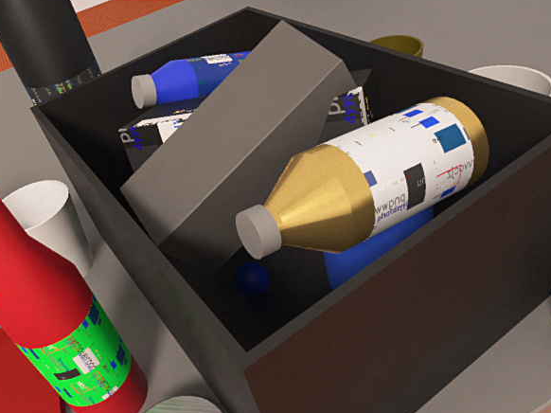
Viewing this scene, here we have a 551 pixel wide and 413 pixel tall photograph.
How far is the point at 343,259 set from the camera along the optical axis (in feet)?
1.352

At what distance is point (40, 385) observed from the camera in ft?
1.437

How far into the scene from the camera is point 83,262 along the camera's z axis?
53.2cm

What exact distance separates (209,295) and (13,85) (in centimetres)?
76.9

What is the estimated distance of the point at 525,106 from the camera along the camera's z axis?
13.68 inches

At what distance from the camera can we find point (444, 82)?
39.3 cm

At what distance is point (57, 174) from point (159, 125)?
36.7cm

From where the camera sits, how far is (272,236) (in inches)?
11.54

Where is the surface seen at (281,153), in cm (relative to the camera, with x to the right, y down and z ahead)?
(0.4, -3.7, 36.6)

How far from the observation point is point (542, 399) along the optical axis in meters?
0.363

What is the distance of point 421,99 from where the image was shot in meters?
0.421

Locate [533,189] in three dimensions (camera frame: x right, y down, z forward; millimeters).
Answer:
(152, -10, 313)

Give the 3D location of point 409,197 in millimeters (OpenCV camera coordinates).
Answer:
(82, -5, 319)

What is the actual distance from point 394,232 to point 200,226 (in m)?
0.141

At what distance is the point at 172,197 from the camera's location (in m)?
0.362
